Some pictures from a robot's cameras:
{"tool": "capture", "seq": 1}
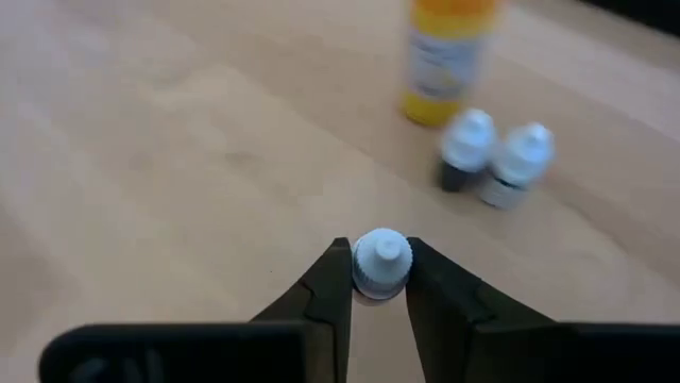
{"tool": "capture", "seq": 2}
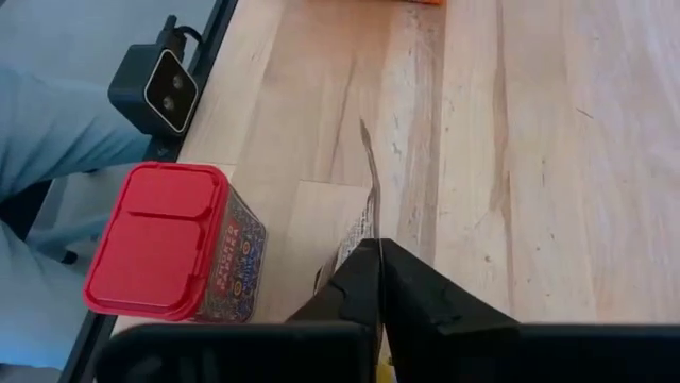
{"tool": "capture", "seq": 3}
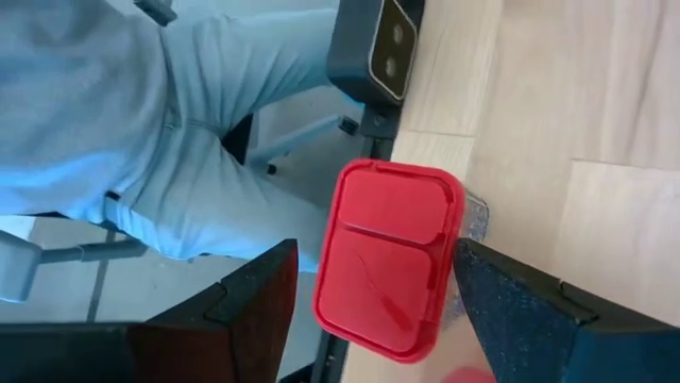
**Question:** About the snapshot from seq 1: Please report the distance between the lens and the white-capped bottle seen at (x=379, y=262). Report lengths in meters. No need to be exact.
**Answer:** 0.08

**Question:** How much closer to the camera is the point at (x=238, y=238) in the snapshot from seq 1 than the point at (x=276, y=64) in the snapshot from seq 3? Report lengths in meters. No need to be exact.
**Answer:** 0.41

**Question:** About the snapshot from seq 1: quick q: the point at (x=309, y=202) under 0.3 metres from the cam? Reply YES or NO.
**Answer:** YES

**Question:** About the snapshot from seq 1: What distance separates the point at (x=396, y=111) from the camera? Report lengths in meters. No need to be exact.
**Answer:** 0.19

